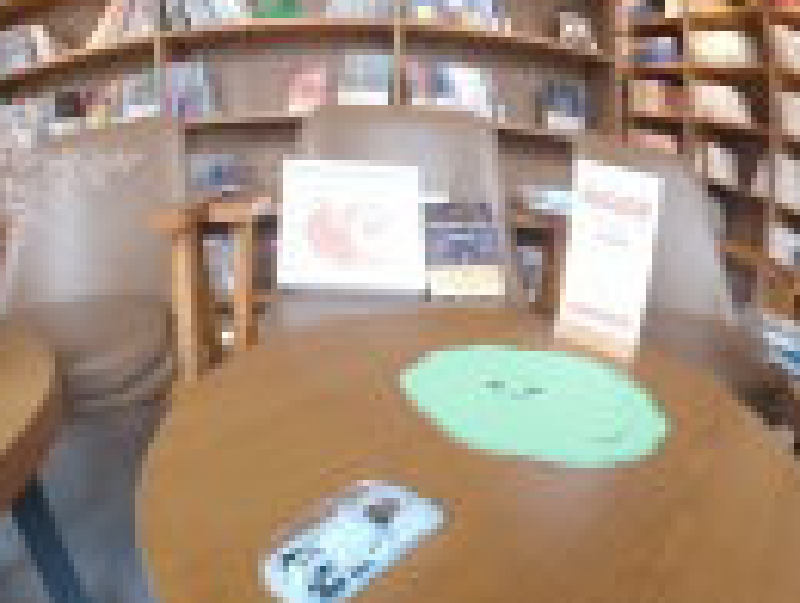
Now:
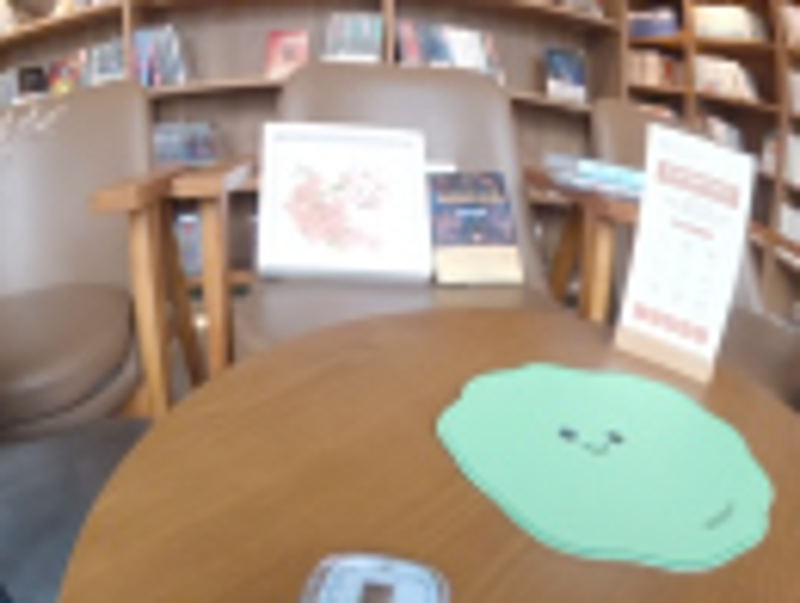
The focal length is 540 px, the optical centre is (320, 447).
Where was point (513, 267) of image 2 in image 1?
[495, 283]
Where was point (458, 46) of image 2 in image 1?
[461, 82]
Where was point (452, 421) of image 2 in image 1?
[411, 377]
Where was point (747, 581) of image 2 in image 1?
[627, 477]
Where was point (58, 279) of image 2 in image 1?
[103, 289]
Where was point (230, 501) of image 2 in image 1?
[256, 417]
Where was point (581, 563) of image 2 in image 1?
[489, 454]
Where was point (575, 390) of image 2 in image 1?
[510, 361]
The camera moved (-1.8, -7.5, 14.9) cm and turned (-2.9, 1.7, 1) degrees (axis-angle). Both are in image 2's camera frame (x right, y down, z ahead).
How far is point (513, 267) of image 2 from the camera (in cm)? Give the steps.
Match in image 1: (495, 283)
Lens distortion: too large to triangulate
Estimated depth ≈ 86.2 cm
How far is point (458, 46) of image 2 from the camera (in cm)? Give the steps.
Match in image 1: (461, 82)
Lens distortion: too large to triangulate
Estimated depth ≈ 141.6 cm
